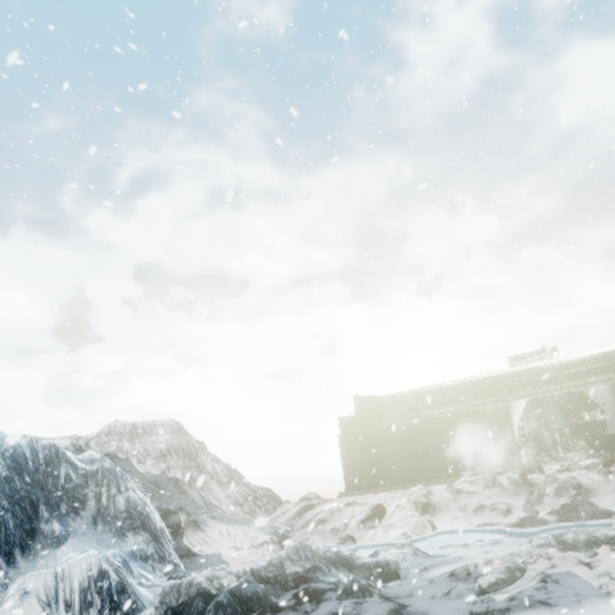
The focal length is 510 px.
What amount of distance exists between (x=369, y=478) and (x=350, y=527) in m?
7.13

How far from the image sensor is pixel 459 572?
29.2ft

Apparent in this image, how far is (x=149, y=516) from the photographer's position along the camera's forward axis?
56.3ft

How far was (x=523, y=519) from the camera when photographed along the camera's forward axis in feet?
42.9

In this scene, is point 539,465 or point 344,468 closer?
point 539,465

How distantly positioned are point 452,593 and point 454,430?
1411 centimetres

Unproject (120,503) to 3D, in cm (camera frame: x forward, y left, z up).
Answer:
(1741, 592, -652)

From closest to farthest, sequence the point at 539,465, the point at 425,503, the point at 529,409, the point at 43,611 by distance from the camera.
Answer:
the point at 43,611 → the point at 425,503 → the point at 539,465 → the point at 529,409

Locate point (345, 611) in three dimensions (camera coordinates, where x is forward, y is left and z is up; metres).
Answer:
(7.48, -0.61, -4.66)

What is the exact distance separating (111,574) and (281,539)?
634cm

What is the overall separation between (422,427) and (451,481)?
283 cm

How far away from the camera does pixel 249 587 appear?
841 cm

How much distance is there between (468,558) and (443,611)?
3.72m

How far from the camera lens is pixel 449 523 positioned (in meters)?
15.3

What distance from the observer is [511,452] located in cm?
1964

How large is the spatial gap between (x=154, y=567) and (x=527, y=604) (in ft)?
36.7

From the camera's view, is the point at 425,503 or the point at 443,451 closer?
the point at 425,503

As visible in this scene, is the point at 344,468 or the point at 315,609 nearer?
the point at 315,609

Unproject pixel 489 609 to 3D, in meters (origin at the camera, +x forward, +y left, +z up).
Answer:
(6.98, -2.71, -4.52)

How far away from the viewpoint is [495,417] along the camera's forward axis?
20693 millimetres

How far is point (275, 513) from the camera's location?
2111cm

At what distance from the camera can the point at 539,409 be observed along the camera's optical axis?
2645 cm

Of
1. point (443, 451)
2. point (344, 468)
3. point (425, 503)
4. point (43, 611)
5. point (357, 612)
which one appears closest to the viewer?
point (357, 612)
